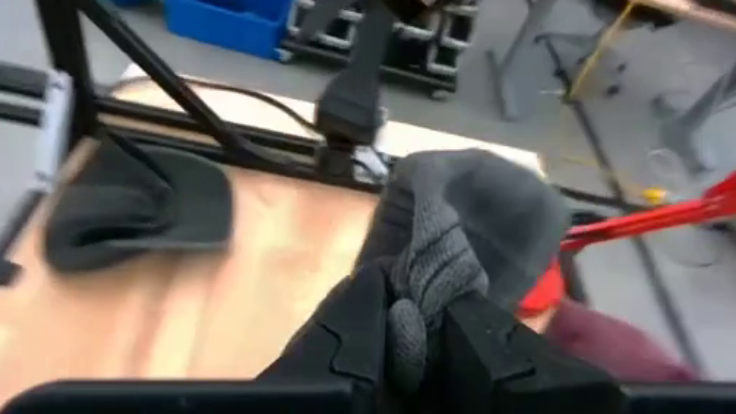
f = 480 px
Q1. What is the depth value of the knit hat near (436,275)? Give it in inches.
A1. Depth: 3.6 in.

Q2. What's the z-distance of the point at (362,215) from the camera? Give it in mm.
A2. Close to 705 mm.

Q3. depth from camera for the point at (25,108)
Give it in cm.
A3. I'd say 65.8 cm.

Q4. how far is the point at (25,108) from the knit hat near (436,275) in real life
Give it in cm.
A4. They're about 77.9 cm apart.

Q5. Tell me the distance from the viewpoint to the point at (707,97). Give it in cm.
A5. The camera is 268.5 cm from the point at (707,97).

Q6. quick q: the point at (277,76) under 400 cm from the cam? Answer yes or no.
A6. Yes

